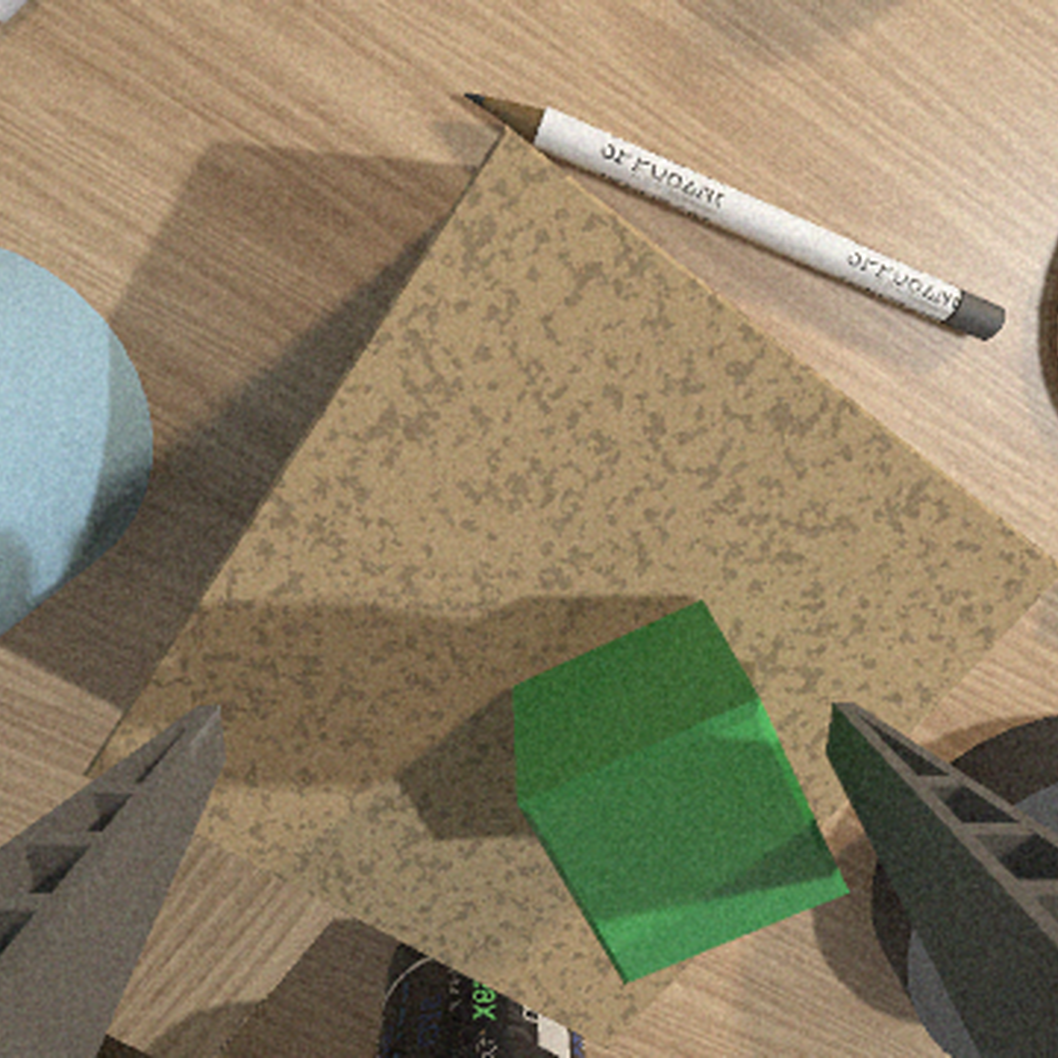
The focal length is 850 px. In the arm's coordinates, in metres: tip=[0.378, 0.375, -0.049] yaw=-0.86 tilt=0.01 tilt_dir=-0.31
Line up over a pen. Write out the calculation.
Pen: at (747, 216)
Going straight down, the gripper lands at: (526, 688)
Offset right in the picture ~ 0.049 m
Offset up in the picture ~ 0.079 m
Picture right, in the arm's axes = (cos(yaw), sin(yaw)) = (cos(-0.86), sin(-0.86)) = (0.652, -0.758)
Picture up, in the arm's axes = (-sin(yaw), cos(yaw)) = (0.758, 0.652)
Move = offset right * picture right + offset up * picture up = 0.049 * (0.652, -0.758) + 0.079 * (0.758, 0.652) = (0.092, 0.014) m
Goal = tip + move = (0.378, 0.375) + (0.092, 0.014) = (0.470, 0.389) m
Distance to move = sqrt(0.092**2 + 0.014**2) = 0.093 m
Already lined up (within 0.02 m)? 0.093 >= 0.02, so no
